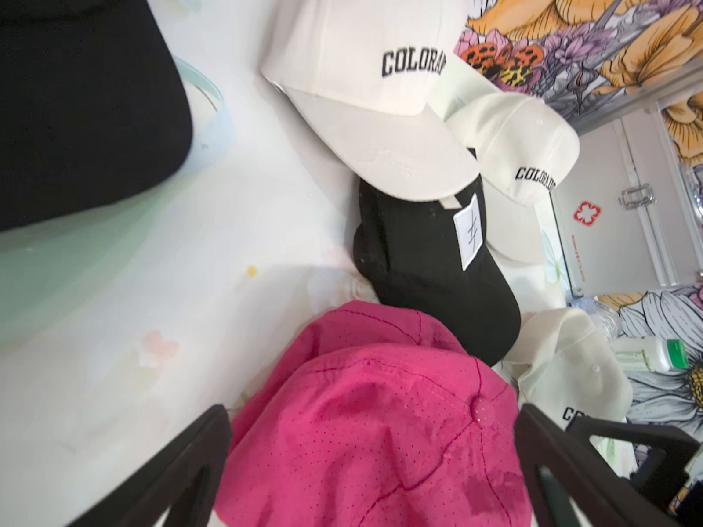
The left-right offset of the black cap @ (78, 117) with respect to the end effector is 144 millimetres left.
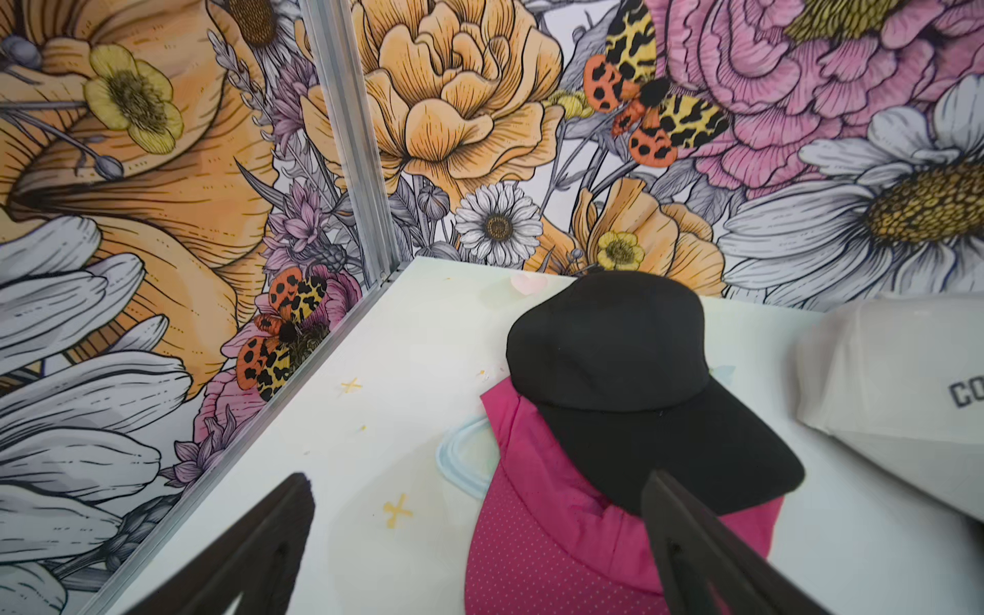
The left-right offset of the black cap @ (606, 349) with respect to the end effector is 106 millimetres right.
